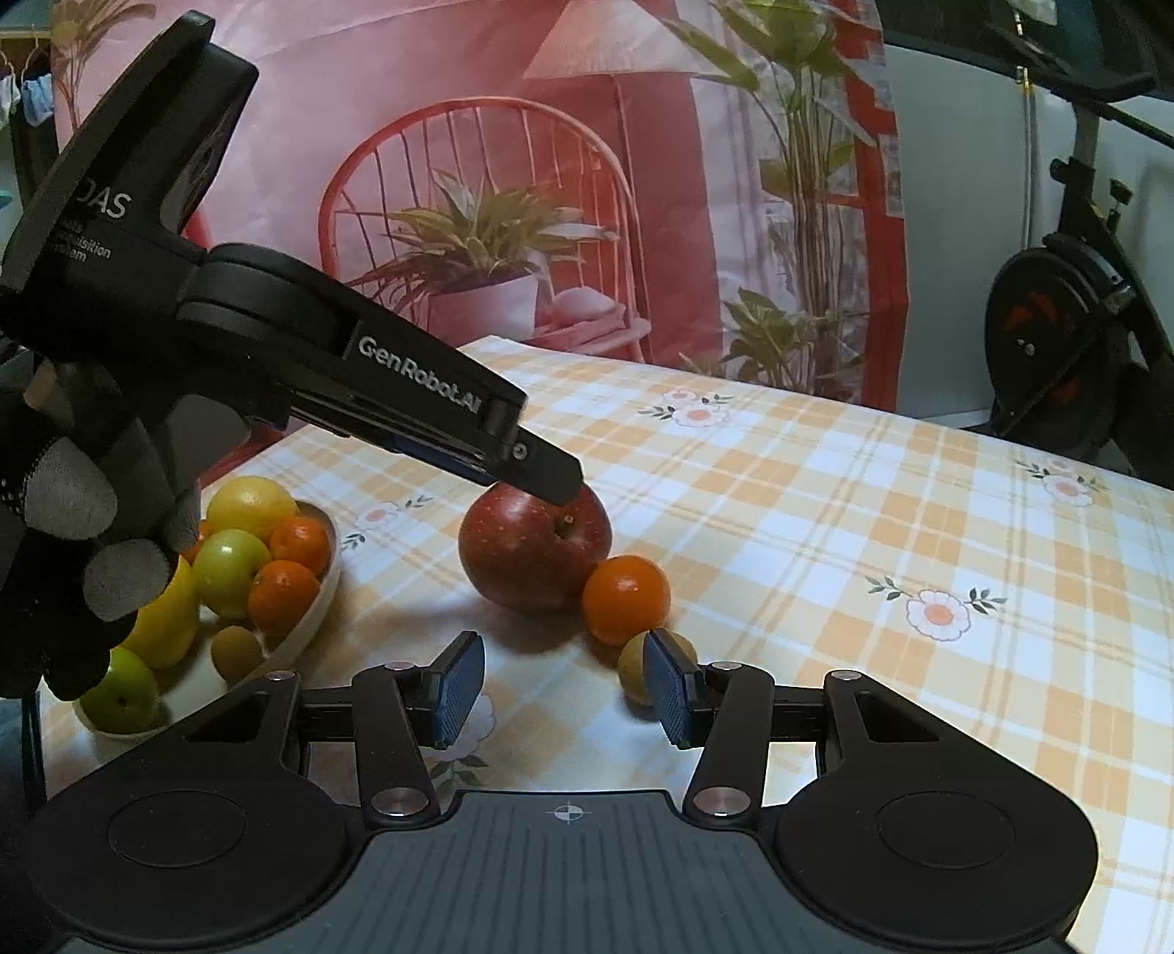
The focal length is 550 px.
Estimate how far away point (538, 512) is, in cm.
21.6
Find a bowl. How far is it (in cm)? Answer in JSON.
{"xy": [193, 680], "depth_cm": 23.0}
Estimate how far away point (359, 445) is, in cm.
44.0
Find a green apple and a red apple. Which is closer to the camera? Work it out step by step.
Green apple: at (230, 558), depth ≈ 24.4 cm
Red apple: at (532, 555), depth ≈ 21.0 cm
Compare the depths: 21.0 < 24.4
Closer to the camera: red apple
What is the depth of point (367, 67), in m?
0.458
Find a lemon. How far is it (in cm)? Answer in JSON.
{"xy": [161, 637], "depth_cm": 21.3}
